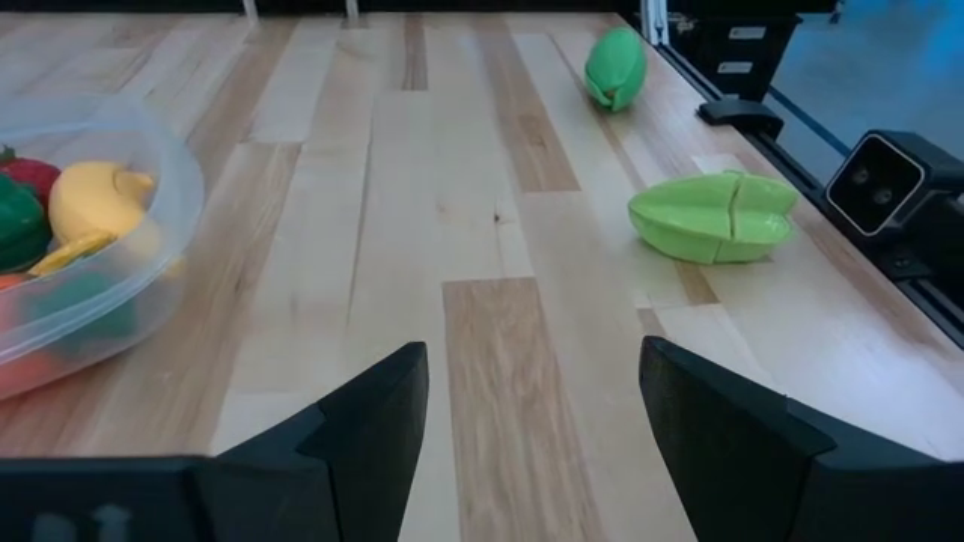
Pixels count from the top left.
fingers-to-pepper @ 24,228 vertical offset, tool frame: 0.4 cm up
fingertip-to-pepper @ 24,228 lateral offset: 21.1 cm left
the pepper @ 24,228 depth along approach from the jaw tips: 10.6 cm
